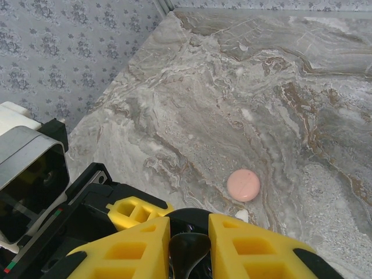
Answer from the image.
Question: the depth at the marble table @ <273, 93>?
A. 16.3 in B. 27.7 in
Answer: A.

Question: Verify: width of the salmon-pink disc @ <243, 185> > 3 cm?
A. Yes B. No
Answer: A.

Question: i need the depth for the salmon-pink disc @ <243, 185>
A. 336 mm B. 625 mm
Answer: A.

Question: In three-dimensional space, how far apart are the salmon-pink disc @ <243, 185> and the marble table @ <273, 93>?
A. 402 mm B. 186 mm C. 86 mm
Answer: B.

